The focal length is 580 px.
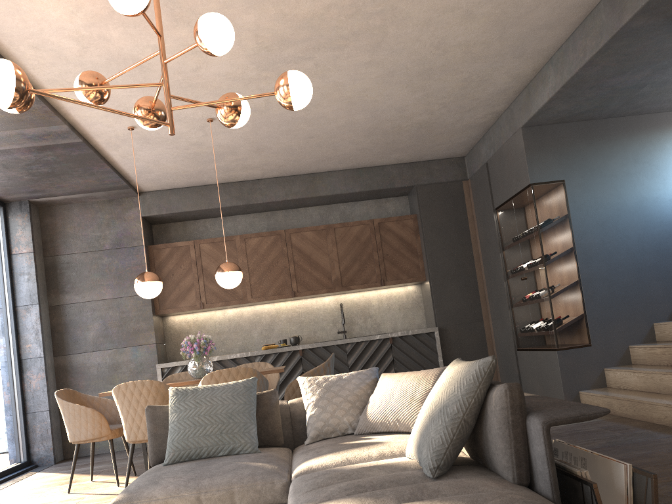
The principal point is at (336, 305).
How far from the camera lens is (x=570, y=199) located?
5617 mm

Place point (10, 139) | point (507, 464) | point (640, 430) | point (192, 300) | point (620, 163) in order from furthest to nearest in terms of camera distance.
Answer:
point (192, 300) → point (620, 163) → point (10, 139) → point (640, 430) → point (507, 464)

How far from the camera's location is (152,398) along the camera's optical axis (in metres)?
4.17

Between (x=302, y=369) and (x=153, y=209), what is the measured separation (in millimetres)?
2724

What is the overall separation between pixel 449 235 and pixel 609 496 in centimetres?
543

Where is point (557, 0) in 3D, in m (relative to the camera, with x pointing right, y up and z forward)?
(1.53, 2.11, 4.01)

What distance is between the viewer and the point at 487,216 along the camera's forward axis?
267 inches

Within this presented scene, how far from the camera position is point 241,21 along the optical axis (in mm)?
3756

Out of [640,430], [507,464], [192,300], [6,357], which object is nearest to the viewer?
[507,464]

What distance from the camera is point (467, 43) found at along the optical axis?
175 inches

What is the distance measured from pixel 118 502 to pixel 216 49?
2139mm

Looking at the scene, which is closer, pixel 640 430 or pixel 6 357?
pixel 640 430

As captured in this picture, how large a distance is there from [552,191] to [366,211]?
2708 millimetres

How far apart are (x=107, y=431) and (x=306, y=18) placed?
3.46 meters

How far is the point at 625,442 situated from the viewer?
3.87 meters

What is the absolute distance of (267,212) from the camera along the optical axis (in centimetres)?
763

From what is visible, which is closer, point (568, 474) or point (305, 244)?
point (568, 474)

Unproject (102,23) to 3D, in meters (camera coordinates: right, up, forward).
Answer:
(-1.44, 1.74, 3.58)

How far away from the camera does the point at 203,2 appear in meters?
3.51

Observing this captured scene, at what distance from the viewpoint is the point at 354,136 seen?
6141 mm

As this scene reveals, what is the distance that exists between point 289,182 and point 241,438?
4.62 m

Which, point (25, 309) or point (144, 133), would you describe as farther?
point (25, 309)

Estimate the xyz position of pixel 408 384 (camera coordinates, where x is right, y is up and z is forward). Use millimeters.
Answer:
(403, -440, 3222)
